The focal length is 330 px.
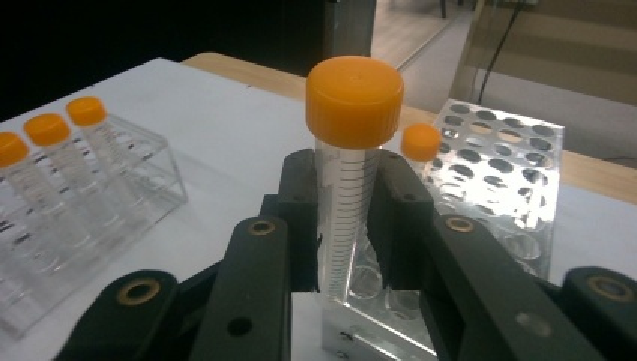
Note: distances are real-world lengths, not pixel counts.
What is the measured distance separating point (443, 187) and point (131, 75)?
0.504 metres

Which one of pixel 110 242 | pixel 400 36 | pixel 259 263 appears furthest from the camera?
pixel 400 36

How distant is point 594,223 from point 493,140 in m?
0.138

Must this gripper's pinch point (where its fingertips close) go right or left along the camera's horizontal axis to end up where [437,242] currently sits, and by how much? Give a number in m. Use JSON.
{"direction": "right", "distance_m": 0.017}

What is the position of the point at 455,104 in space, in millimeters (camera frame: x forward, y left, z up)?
(316, -134, 73)

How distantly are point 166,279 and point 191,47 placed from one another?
113.4 cm

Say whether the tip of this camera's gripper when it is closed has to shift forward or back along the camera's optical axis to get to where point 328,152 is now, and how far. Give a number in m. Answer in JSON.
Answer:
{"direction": "back", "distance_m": 0.041}

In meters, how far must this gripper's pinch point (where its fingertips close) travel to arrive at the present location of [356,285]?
0.079

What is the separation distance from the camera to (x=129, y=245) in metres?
0.278

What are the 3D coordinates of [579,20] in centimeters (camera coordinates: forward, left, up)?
(113.1, -91.1, 55.8)

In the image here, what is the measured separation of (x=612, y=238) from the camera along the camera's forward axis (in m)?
0.291

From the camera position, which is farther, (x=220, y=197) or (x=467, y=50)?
(x=467, y=50)

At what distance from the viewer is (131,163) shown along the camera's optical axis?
253mm

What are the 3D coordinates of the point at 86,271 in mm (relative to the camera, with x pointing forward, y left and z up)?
(256, 183, -72)

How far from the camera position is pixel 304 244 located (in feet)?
0.257

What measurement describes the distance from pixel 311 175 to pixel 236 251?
0.031m

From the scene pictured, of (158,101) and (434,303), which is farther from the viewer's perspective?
(158,101)

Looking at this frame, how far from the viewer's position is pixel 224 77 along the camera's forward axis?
55.7 centimetres

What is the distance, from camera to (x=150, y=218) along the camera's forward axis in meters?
0.298

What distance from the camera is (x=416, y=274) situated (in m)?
0.082

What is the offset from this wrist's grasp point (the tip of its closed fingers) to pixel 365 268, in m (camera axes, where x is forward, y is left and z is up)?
(0.068, -0.018, -0.042)

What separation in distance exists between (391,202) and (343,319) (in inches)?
4.83

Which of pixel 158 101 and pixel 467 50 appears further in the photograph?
pixel 467 50

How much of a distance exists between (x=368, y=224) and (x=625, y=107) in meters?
2.515

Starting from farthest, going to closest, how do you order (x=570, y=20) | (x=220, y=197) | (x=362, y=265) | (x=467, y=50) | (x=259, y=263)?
(x=467, y=50)
(x=570, y=20)
(x=220, y=197)
(x=362, y=265)
(x=259, y=263)

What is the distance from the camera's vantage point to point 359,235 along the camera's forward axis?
0.095 metres

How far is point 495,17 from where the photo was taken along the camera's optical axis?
125.2 centimetres
